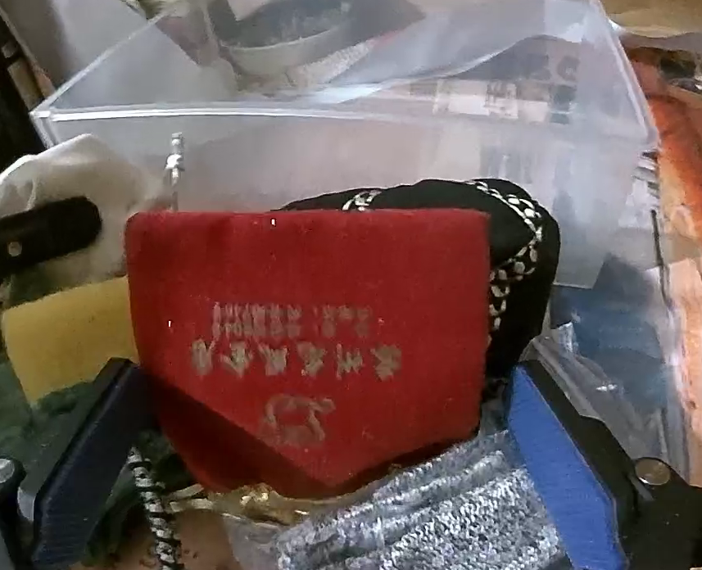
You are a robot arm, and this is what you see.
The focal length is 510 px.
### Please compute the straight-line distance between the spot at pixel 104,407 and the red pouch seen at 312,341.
About 4.5 cm

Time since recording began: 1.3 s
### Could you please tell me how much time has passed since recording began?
1.3 seconds

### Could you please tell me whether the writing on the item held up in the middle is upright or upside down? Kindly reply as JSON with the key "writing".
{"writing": "upside down"}

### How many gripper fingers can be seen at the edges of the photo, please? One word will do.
Two

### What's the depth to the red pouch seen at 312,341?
About 10.5 cm

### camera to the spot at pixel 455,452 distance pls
About 11.1 cm

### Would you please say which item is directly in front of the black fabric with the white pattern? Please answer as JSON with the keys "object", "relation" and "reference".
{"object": "red pouch", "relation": "in front of", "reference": "black fabric with white pattern"}

